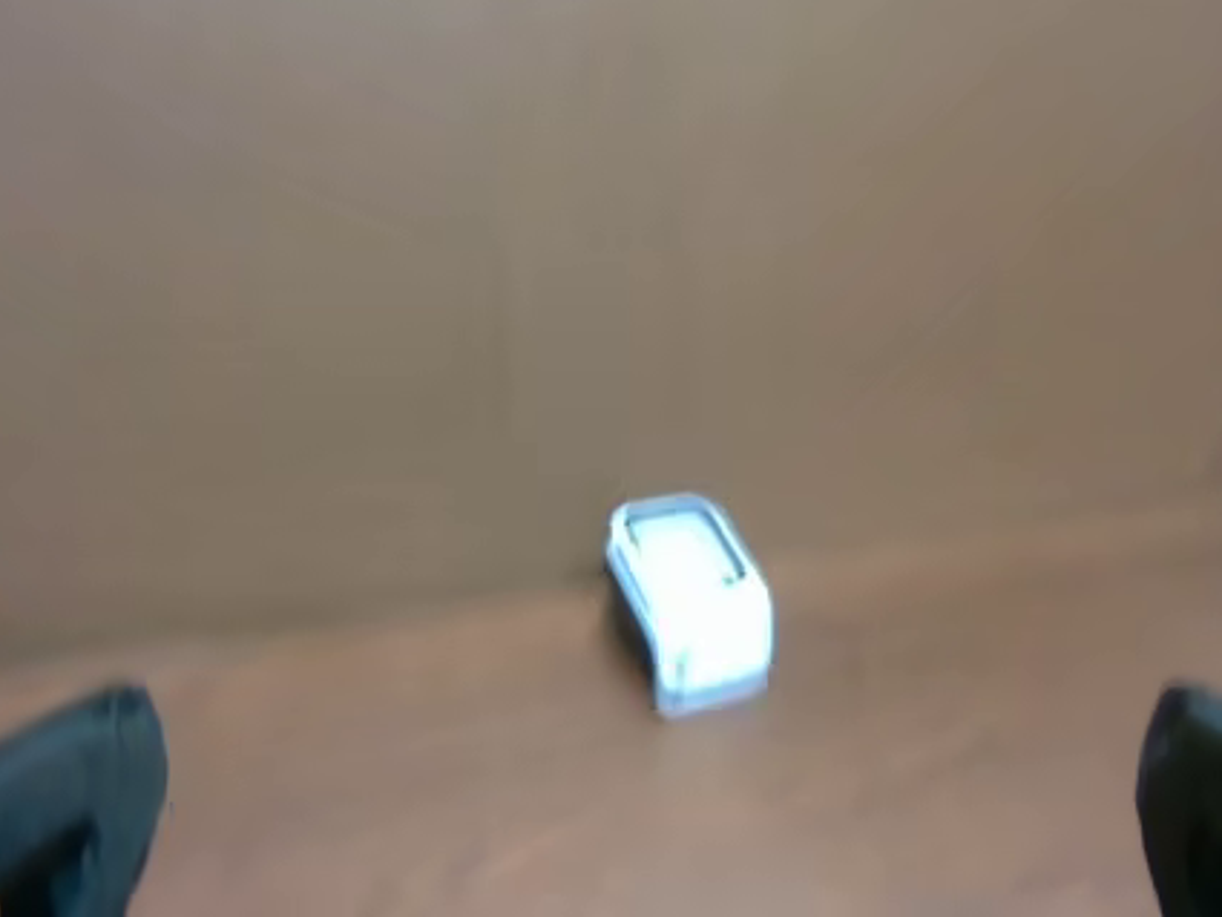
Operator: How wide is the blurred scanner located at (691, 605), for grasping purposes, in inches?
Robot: Looks like 3.9 inches.
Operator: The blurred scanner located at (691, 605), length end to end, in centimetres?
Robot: 15.7 centimetres, roughly.
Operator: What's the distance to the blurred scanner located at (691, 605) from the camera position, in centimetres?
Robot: I'd estimate 63.5 centimetres.
